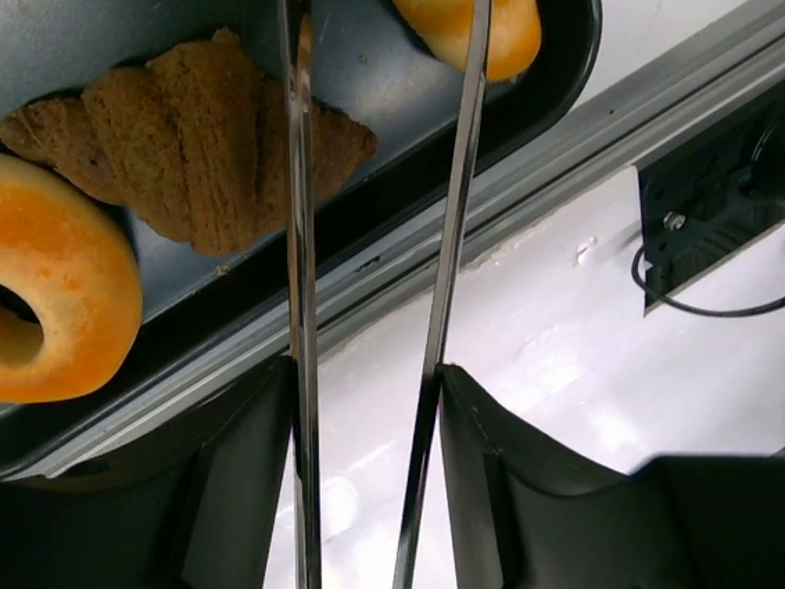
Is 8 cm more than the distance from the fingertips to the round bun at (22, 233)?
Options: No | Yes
No
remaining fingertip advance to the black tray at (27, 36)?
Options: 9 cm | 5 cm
9 cm
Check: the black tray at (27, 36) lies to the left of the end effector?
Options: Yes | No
Yes
